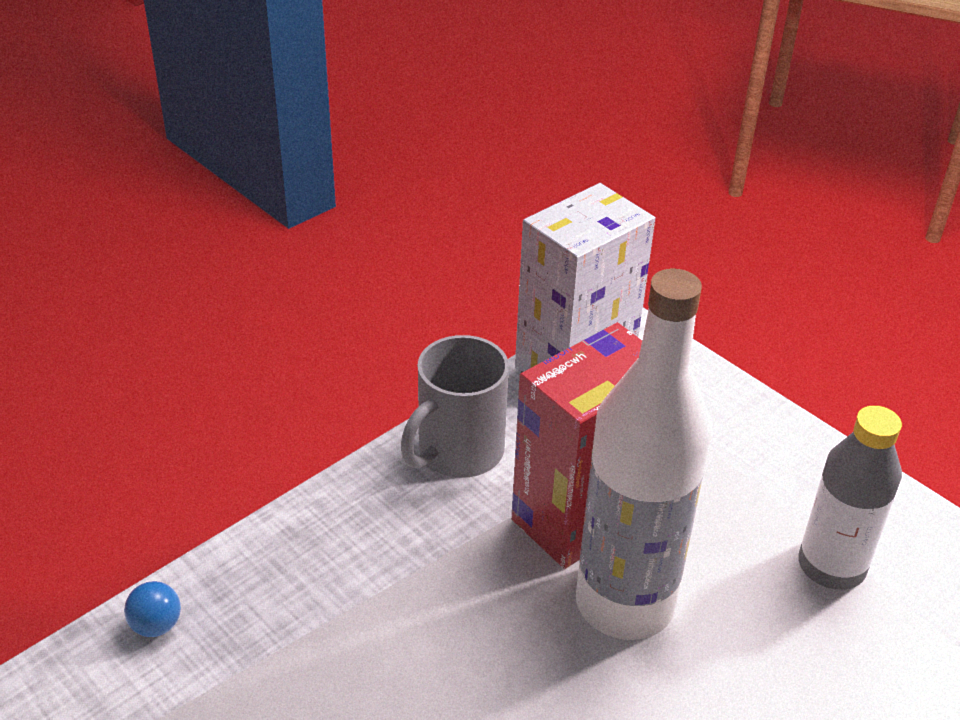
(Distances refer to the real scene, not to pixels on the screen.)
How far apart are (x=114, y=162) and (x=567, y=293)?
1.70 meters

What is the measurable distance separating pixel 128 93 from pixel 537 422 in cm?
205.4

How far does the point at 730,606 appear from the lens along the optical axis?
0.94 m

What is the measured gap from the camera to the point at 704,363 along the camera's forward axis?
1.15 meters

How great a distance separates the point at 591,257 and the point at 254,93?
4.376 ft

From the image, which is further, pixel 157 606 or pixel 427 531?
pixel 427 531

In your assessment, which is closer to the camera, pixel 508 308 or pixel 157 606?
pixel 157 606

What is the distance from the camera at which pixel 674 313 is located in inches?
28.95

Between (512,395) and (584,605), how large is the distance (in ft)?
0.81

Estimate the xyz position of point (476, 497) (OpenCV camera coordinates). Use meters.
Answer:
(-0.003, 0.113, 1.016)

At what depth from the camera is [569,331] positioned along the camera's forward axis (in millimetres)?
1042

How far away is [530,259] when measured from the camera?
1.04 meters

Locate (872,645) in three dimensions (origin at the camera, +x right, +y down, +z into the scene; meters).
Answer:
(0.288, 0.210, 0.911)

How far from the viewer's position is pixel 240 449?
74.43 inches

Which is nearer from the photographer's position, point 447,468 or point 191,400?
point 447,468

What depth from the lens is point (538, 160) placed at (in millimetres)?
2519

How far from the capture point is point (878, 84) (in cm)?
278.7
